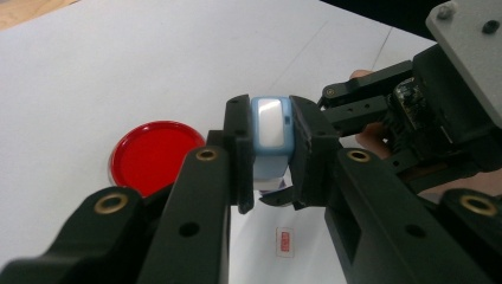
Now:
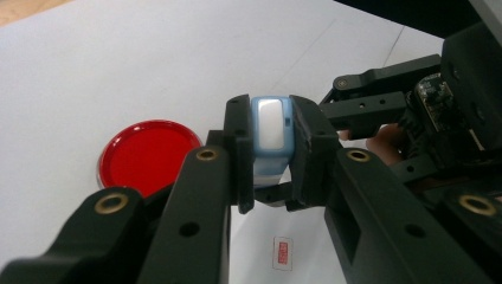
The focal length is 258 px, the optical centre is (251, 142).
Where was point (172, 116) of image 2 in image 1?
[176, 117]
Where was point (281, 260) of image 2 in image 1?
[283, 249]
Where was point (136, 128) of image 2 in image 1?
[145, 128]
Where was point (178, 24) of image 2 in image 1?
[176, 27]
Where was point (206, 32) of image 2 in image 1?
[204, 35]
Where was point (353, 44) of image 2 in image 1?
[344, 45]
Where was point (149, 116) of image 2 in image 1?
[154, 117]
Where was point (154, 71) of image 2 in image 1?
[156, 73]
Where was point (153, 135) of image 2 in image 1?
[159, 135]
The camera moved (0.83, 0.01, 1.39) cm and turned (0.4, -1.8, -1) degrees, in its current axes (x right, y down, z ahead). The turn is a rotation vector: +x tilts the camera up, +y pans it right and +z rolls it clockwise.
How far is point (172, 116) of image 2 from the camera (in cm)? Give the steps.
Same point in image 1: (176, 117)
Lens distortion: small
With the camera's turn undone = (176, 117) rotated by (-0.4, 1.8, 1) degrees = (185, 118)
Parallax in x = 185 - 172 = 13 px
Pixels from centre = 185 - 251 = -66 px
Depth = (focal length · move right - pixels from centre · move ahead) / parallax = (258 · 0.83 - (-66) · 1.39) / 13 = (214.14 - (-91.74)) / 13 = 305.88 / 13 = 23.5 cm
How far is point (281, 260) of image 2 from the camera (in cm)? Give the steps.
Same point in image 1: (283, 249)
Lens distortion: small
With the camera's turn undone = (283, 249) rotated by (-0.4, 1.8, 1) degrees = (289, 252)
Parallax in x = 289 - 281 = 8 px, too small to triangulate
Depth by eye ≈ 17.6 cm
